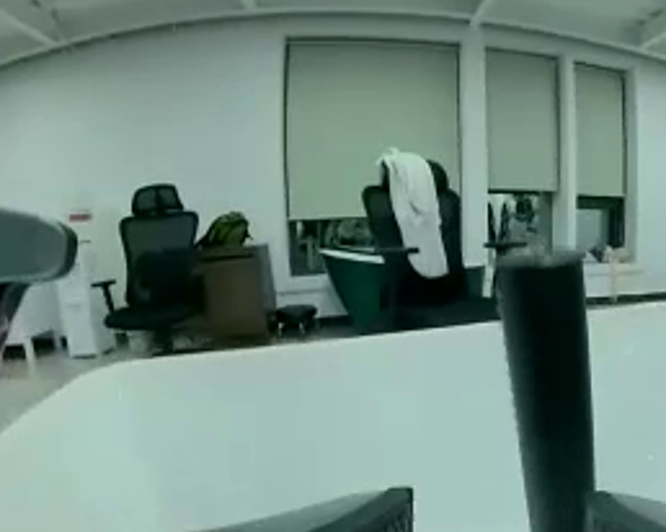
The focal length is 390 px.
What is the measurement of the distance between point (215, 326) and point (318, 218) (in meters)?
1.210

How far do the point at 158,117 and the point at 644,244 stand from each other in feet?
14.988

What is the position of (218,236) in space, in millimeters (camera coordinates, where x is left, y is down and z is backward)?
(806, -209, -2931)

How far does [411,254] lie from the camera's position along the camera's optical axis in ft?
5.602

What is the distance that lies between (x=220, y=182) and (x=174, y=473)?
2.938 metres

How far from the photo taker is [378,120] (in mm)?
3342

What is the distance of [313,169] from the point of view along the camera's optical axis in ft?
11.261

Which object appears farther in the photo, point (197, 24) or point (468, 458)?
point (197, 24)

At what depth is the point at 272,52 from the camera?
3355 millimetres

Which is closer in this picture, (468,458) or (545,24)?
(468,458)

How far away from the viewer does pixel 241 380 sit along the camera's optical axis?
84.5cm

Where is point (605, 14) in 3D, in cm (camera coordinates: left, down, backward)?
(-213.1, -235.7, -259.0)

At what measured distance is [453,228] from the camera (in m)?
1.851

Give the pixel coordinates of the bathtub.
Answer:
(143,429)

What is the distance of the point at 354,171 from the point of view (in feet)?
11.133

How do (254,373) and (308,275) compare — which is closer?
(254,373)

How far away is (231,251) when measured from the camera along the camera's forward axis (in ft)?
9.418

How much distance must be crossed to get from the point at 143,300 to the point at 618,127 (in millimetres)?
4215
